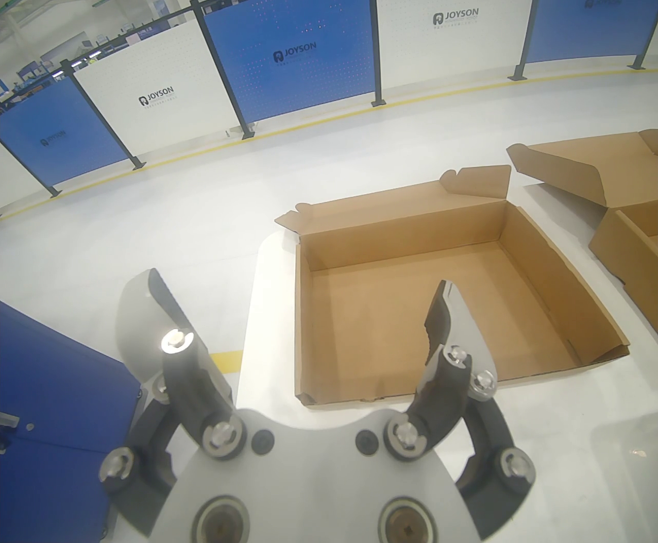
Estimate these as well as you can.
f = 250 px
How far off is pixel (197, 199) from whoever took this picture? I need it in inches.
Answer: Roughly 82.2 in from the viewpoint.
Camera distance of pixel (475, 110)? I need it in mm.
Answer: Close to 2185 mm.
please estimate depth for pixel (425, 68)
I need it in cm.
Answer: About 243.5 cm.
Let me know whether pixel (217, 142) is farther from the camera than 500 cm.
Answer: Nope
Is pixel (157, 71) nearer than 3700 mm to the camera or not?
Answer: Yep
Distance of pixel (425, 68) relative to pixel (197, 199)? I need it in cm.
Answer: Straight line: 259.6 cm.
